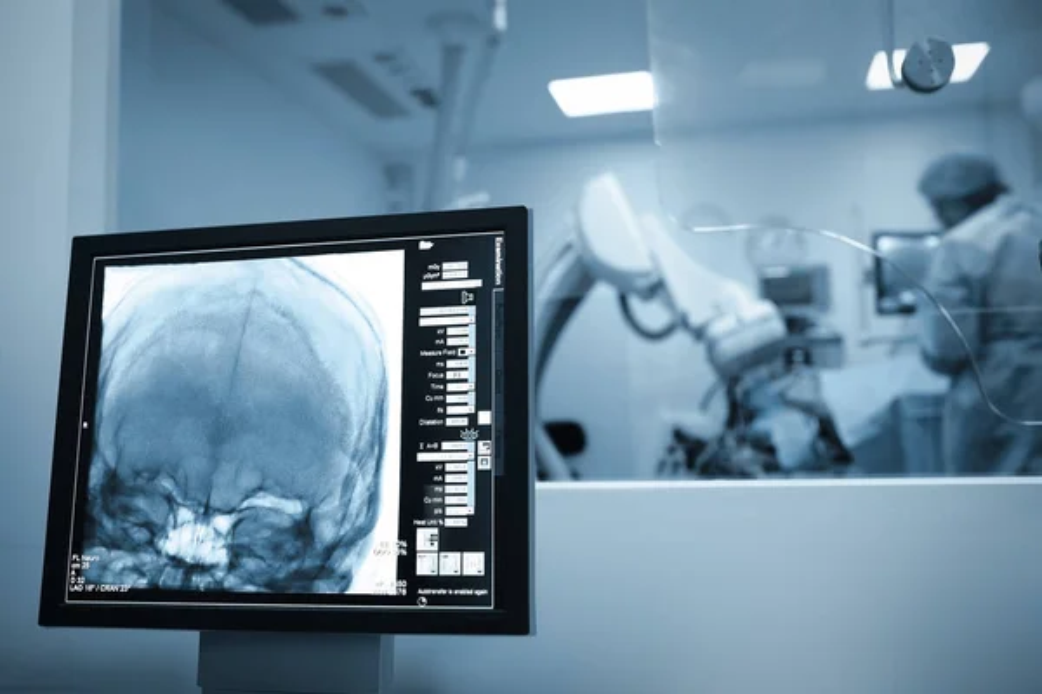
> What's the distance to the surgical cap at (959, 177) from the camera position?
Around 4.42 meters.
> I need to know if the monitor in background at (902, 268) is closer than 2.1 meters to the camera.
No
> Which one is less deep in the scene, the spot at pixel (264, 297) or the spot at pixel (2, 141)?
The spot at pixel (264, 297) is in front.
> What distance is the spot at pixel (172, 379) from the camera at?
3.26 meters or so.
> If I'm looking through this camera, how far away is the spot at pixel (959, 259)?
Depth: 4.03 meters.
> I want to know how far the monitor in background at (902, 268) is from the spot at pixel (2, 141).
I'd say 2.77 meters.
